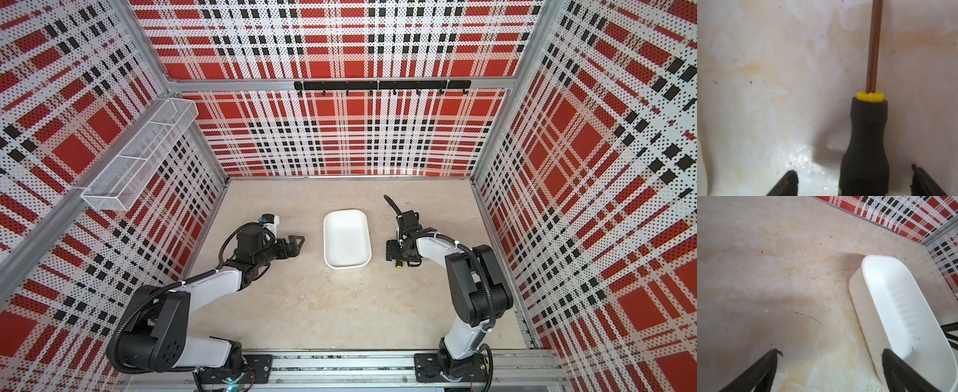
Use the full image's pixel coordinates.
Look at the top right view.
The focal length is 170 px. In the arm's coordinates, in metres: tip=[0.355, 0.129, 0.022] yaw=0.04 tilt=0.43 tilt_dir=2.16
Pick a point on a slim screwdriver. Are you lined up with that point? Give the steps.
Slim screwdriver: pixel (865, 148)
Going straight down, the gripper lands at: (850, 184)
Error right in the image ≈ 0.009 m
Error up in the image ≈ 0.024 m
Image right, in the arm's axes = (cos(yaw), sin(yaw)) = (cos(0.04), sin(0.04)) = (0.999, 0.040)
Image up, in the arm's axes = (-sin(yaw), cos(yaw)) = (-0.040, 0.999)
Move = error right * image right + error up * image up = 0.009 * (0.999, 0.040) + 0.024 * (-0.040, 0.999) = (0.008, 0.024) m
Target = tip + move = (0.355, 0.129) + (0.008, 0.024) = (0.363, 0.153) m
Distance to move = sqrt(0.008^2 + 0.024^2) = 0.025 m
Lined up (within 0.02 m)? 0.025 >= 0.02, so no
